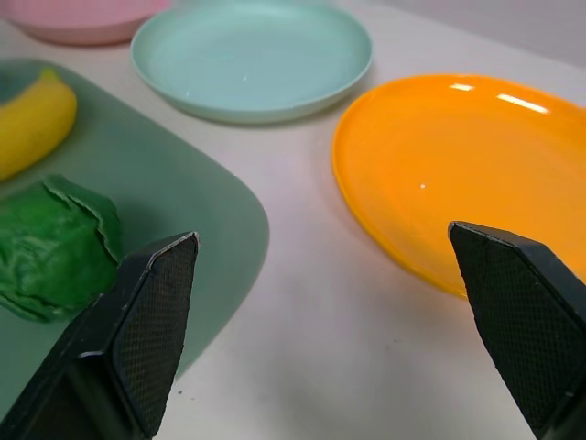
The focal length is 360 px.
Which is closest to the camera between the spot at 551,291 and the spot at 43,156? The spot at 551,291
In terms of distance to the camera, which is greater: the spot at 459,248 or the spot at 214,202? The spot at 214,202
is the spot at 421,265 nearer to camera compared to the spot at 329,75
Reply YES or NO. YES
Tell me the distance between the camera and the spot at 25,131. About 21.3 centimetres
Report the point-to-point distance between the spot at 421,265 and the spot at 25,131. About 24.1 centimetres
Give an estimate of the distance between the spot at 214,202 and the spot at 43,156. About 11.5 centimetres
